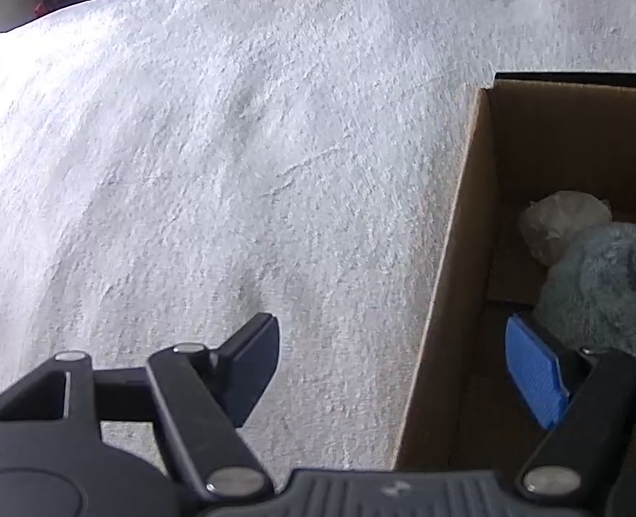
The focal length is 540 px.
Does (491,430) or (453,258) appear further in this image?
(491,430)

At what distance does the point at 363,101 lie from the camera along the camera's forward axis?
1.335ft

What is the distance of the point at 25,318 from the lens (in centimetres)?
41.4

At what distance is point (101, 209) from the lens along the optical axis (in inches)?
17.93

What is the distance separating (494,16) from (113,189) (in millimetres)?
371

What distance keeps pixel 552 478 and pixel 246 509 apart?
38mm

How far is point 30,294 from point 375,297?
31.1 centimetres

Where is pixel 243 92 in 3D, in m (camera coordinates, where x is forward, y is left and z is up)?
(0.473, 0.070, 0.148)

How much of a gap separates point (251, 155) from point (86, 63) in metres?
0.373

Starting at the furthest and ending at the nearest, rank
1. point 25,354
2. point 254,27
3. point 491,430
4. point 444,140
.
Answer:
point 254,27 > point 25,354 > point 444,140 > point 491,430

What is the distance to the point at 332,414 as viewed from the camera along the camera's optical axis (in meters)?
0.282

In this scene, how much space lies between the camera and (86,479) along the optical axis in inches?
2.47

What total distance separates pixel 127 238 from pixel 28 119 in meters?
0.333

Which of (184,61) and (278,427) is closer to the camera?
(278,427)

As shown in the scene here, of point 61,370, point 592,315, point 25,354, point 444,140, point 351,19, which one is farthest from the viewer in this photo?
point 351,19

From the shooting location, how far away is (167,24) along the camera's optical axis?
605 millimetres

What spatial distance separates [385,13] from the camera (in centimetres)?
46.4

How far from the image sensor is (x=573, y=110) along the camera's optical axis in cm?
22.2

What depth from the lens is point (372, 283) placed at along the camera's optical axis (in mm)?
313

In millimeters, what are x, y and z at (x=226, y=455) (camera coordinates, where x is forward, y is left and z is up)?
(71, 13, -27)

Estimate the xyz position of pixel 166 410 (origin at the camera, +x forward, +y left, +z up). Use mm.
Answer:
(82, 25, -24)

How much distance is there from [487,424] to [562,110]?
5.96 inches

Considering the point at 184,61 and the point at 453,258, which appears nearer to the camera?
the point at 453,258
